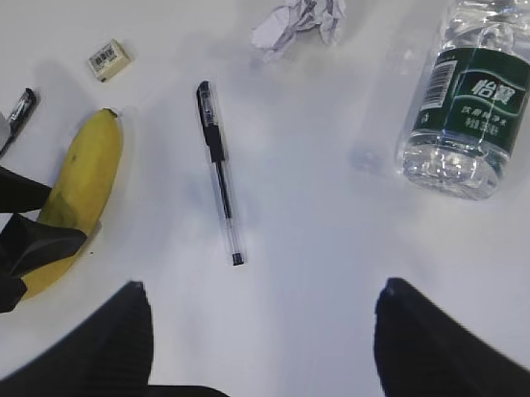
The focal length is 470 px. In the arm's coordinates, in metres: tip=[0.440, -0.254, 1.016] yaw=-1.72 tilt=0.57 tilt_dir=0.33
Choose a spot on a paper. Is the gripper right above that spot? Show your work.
Paper: pixel (313, 4)
Going straight down, the gripper lands at: (344, 250)
Offset right in the picture ~ -0.016 m
Offset up in the picture ~ 0.175 m
Picture right, in the arm's axes = (cos(yaw), sin(yaw)) = (cos(-1.72), sin(-1.72)) = (-0.149, -0.989)
Picture up, in the arm's axes = (-sin(yaw), cos(yaw)) = (0.989, -0.149)
Move = offset right * picture right + offset up * picture up = -0.016 * (-0.149, -0.989) + 0.175 * (0.989, -0.149) = (0.175, -0.010) m
Target = tip + move = (0.440, -0.254) + (0.175, -0.010) = (0.615, -0.264) m
Length of the move = sqrt(0.175**2 + (-0.010)**2) = 0.175 m
Lined up (within 0.02 m)? 0.175 >= 0.02, so no
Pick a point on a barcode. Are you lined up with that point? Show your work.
Barcode: pixel (443, 73)
Going straight down, the gripper lands at: (344, 250)
Offset right in the picture ~ 0.067 m
Offset up in the picture ~ 0.113 m
Picture right, in the arm's axes = (cos(yaw), sin(yaw)) = (cos(-1.72), sin(-1.72)) = (-0.149, -0.989)
Picture up, in the arm's axes = (-sin(yaw), cos(yaw)) = (0.989, -0.149)
Move = offset right * picture right + offset up * picture up = 0.067 * (-0.149, -0.989) + 0.113 * (0.989, -0.149) = (0.102, -0.083) m
Target = tip + move = (0.440, -0.254) + (0.102, -0.083) = (0.542, -0.337) m
Length of the move = sqrt(0.102**2 + (-0.083)**2) = 0.132 m
Lined up (within 0.02 m)? 0.132 >= 0.02, so no
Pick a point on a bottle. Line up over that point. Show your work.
Bottle: pixel (456, 154)
Going straight down, the gripper lands at: (344, 250)
Offset right in the picture ~ 0.071 m
Offset up in the picture ~ 0.059 m
Picture right, in the arm's axes = (cos(yaw), sin(yaw)) = (cos(-1.72), sin(-1.72)) = (-0.149, -0.989)
Picture up, in the arm's axes = (-sin(yaw), cos(yaw)) = (0.989, -0.149)
Move = offset right * picture right + offset up * picture up = 0.071 * (-0.149, -0.989) + 0.059 * (0.989, -0.149) = (0.048, -0.079) m
Target = tip + move = (0.440, -0.254) + (0.048, -0.079) = (0.488, -0.333) m
Length of the move = sqrt(0.048**2 + (-0.079)**2) = 0.092 m
Lined up to begin with (within 0.02 m)? 0.092 >= 0.02, so no
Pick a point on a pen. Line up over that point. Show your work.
Pen: pixel (210, 127)
Going straight down, the gripper lands at: (344, 250)
Offset right in the picture ~ -0.104 m
Offset up in the picture ~ 0.098 m
Picture right, in the arm's axes = (cos(yaw), sin(yaw)) = (cos(-1.72), sin(-1.72)) = (-0.149, -0.989)
Picture up, in the arm's axes = (-sin(yaw), cos(yaw)) = (0.989, -0.149)
Move = offset right * picture right + offset up * picture up = -0.104 * (-0.149, -0.989) + 0.098 * (0.989, -0.149) = (0.112, 0.088) m
Target = tip + move = (0.440, -0.254) + (0.112, 0.088) = (0.552, -0.166) m
Length of the move = sqrt(0.112**2 + 0.088**2) = 0.142 m
Lined up to begin with (within 0.02 m)? 0.142 >= 0.02, so no
